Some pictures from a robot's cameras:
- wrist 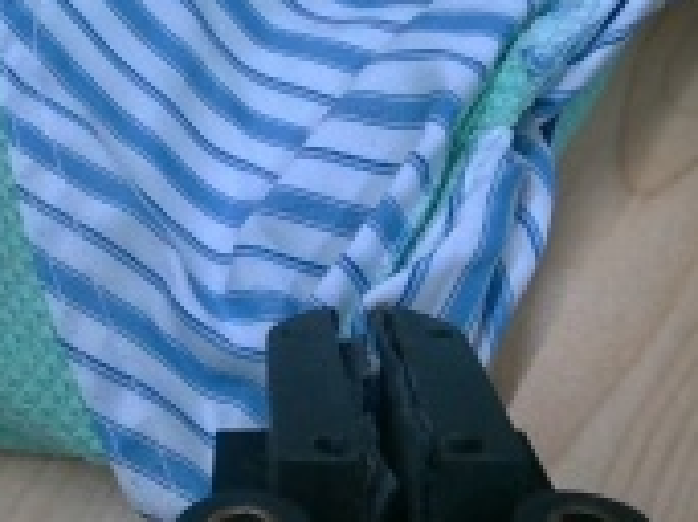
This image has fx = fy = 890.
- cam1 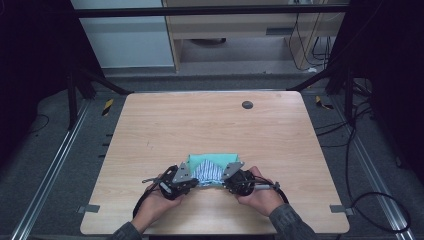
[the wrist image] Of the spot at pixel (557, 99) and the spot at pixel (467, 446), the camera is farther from the spot at pixel (557, 99).
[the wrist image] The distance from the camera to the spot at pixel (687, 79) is 6 inches.
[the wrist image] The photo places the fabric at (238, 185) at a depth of 5 inches.
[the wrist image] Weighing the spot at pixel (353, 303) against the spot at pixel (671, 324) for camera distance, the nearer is the spot at pixel (353, 303).
